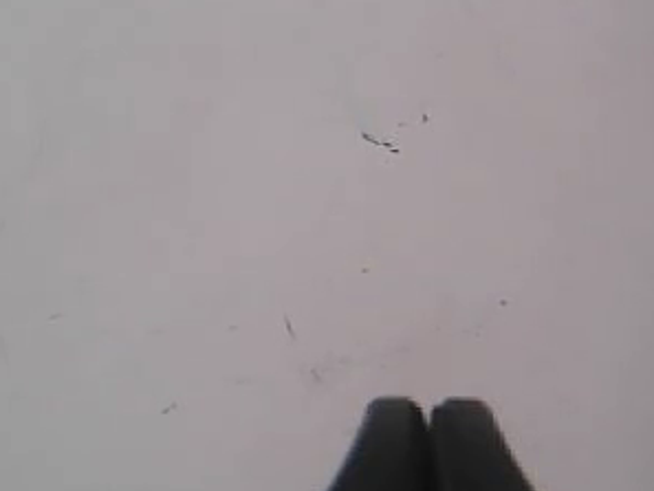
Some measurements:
Prompt: What distance separates pixel (602, 282) from the camera (centimeters)?
Response: 29.9 cm

Prompt: What is the true 3D distance from pixel (291, 78) to pixel (421, 139) (centimeters)?
Response: 5.6 cm

Prompt: What's the distance from my viewpoint to pixel (421, 139) (centimeters)?
Response: 34.7 cm

Prompt: Estimate the camera's range to pixel (395, 146). Answer in centimeters.
Response: 34.7 cm

Prompt: Between pixel (505, 274) and pixel (291, 78), which is nearer the lens?
Response: Pixel (505, 274)

Prompt: Tell me the distance from the camera to pixel (584, 410). Answer in centimeters.
Response: 27.1 cm

Prompt: I'd like the distance from the camera to pixel (322, 203). Answer in centimeters.
Response: 33.4 cm

